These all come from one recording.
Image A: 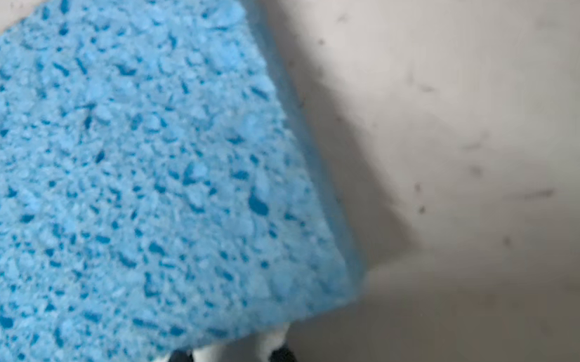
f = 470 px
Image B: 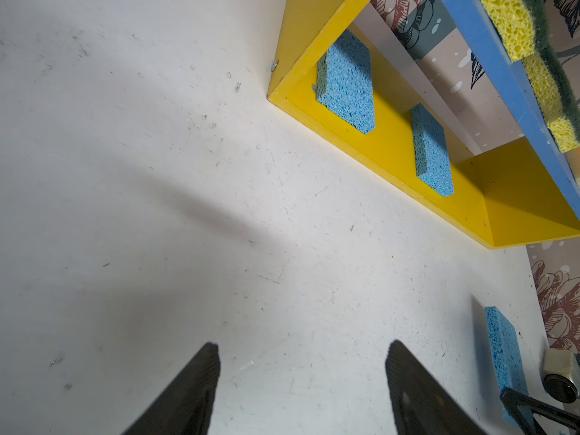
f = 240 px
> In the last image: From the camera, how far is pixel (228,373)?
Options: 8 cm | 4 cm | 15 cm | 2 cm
15 cm
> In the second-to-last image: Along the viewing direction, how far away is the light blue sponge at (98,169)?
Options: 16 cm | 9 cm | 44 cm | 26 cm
9 cm
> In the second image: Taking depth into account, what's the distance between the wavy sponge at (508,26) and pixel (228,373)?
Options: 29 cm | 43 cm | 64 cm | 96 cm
29 cm
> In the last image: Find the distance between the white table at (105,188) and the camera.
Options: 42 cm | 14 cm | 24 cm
14 cm
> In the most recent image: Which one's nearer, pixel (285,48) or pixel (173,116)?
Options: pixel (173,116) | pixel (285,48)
pixel (173,116)
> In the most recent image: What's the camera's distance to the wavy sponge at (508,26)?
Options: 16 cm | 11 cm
16 cm
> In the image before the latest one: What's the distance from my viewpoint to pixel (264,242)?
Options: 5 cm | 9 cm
9 cm
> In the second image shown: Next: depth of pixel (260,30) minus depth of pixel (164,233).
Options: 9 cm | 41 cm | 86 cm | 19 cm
9 cm
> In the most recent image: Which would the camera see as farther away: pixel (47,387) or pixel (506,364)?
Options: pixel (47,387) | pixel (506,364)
pixel (506,364)
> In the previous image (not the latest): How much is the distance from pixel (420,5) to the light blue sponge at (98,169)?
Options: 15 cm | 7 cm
7 cm
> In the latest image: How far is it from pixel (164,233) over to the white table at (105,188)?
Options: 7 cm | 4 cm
4 cm
